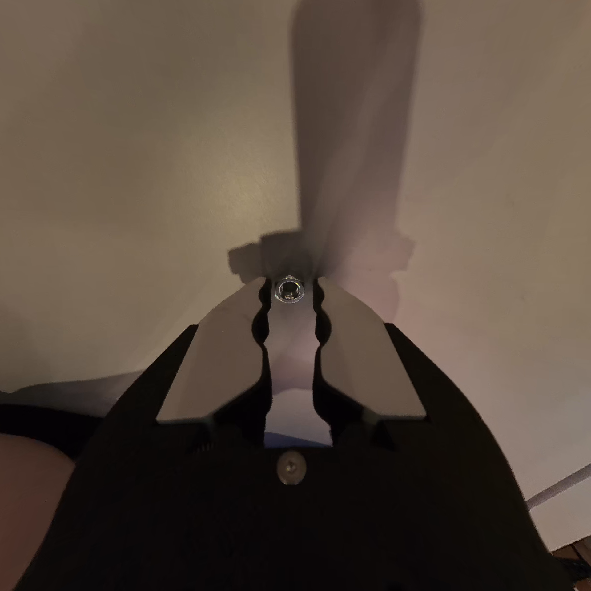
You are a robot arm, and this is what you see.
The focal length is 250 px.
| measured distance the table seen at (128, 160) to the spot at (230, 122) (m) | 0.05 |
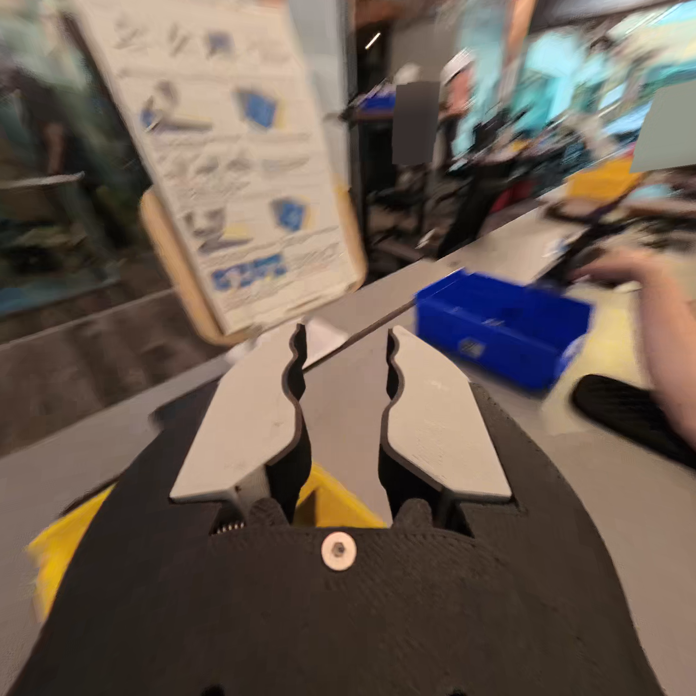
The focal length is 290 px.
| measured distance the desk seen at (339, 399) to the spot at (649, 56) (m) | 7.42 |
